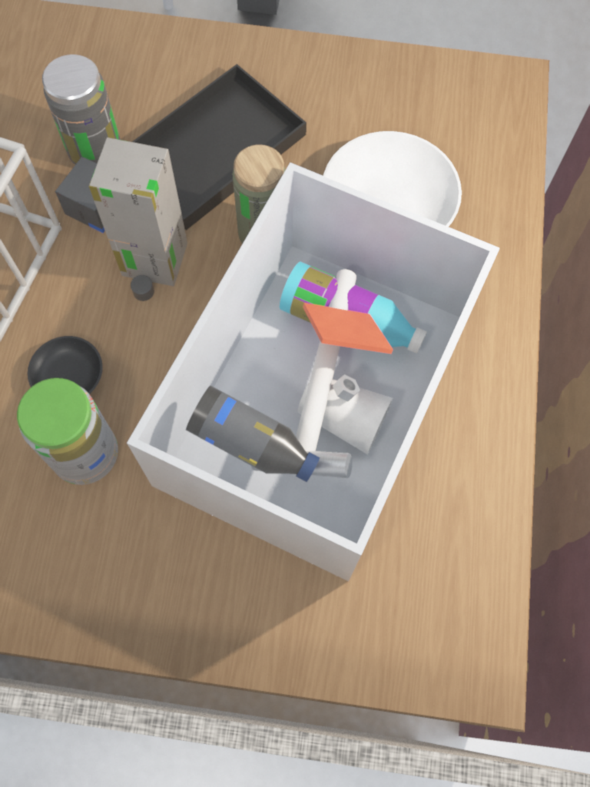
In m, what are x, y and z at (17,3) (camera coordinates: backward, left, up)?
(-1.271, 0.425, 0.596)

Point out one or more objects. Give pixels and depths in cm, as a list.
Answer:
- jar [67, 430]: 86.5 cm
- tile [346, 328]: 95.1 cm

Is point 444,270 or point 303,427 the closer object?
point 303,427

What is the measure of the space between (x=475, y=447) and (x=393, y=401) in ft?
0.38

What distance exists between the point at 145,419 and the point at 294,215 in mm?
353

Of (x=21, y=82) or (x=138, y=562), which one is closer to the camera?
(x=138, y=562)

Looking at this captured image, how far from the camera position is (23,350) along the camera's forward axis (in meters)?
1.06

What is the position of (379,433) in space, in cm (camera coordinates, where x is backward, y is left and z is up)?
(-102.5, -10.5, -4.9)

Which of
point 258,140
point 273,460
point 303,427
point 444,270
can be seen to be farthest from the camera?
point 258,140

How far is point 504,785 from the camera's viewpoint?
66.5cm

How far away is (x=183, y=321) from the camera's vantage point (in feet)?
3.54

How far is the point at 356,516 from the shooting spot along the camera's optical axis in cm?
98.7

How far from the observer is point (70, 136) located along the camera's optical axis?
109.3 cm

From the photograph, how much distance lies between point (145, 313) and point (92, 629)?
1.313ft

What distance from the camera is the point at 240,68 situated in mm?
1196

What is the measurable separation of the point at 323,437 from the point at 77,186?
1.510 ft

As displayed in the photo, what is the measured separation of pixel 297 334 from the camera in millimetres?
1072

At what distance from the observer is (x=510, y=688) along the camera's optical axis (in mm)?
922
